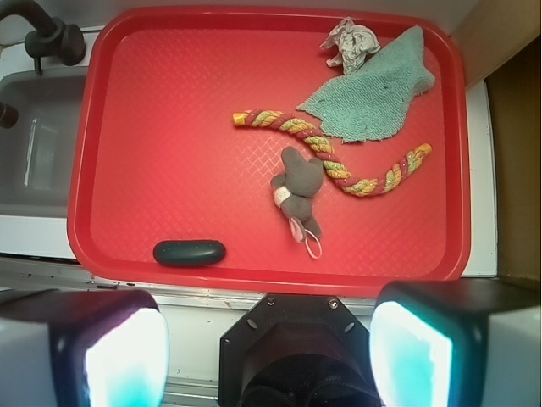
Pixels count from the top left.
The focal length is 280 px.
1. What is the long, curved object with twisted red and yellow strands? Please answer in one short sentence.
It is a piece of rope.
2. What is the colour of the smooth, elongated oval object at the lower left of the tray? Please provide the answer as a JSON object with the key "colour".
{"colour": "black"}
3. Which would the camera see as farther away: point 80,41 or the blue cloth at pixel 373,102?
point 80,41
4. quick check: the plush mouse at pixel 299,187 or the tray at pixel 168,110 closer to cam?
the plush mouse
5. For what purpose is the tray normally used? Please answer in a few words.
Carrying or holding items
